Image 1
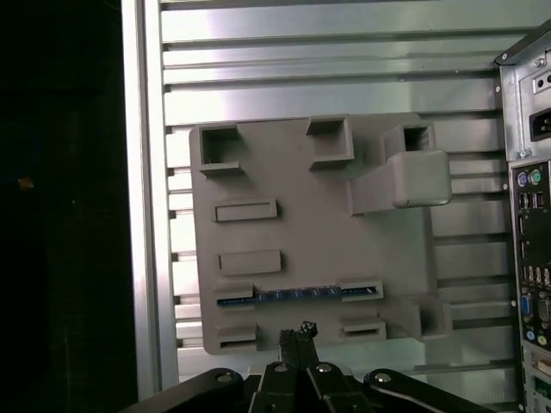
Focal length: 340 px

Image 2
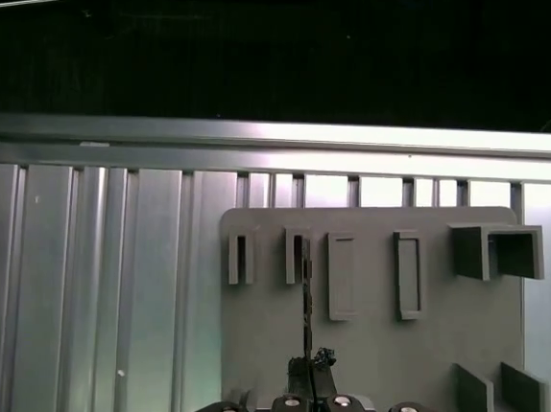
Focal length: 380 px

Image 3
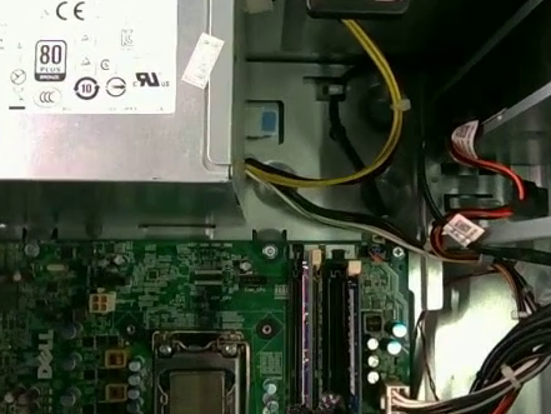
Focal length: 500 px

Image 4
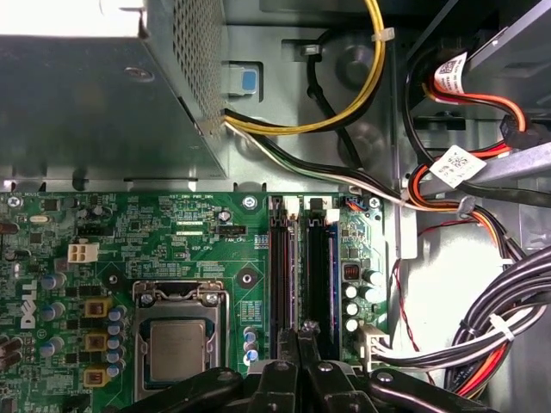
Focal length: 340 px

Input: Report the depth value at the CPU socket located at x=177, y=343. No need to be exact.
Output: about 19 cm
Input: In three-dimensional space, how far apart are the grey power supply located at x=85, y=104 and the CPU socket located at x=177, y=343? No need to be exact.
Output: about 14 cm
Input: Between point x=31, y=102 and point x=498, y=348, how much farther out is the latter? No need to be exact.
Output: about 6 cm
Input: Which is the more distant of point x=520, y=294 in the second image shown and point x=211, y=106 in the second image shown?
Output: point x=211, y=106 in the second image shown
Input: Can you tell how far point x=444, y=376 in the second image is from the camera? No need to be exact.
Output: about 25 cm
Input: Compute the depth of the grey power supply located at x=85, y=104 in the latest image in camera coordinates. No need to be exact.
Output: about 9 cm
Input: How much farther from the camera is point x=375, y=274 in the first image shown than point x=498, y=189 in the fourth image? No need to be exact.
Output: 18 cm
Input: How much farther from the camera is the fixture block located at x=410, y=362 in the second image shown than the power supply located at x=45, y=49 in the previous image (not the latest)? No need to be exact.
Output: 11 cm
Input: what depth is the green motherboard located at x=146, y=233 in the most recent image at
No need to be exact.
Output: about 19 cm
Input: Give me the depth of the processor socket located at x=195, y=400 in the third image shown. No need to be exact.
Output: about 26 cm
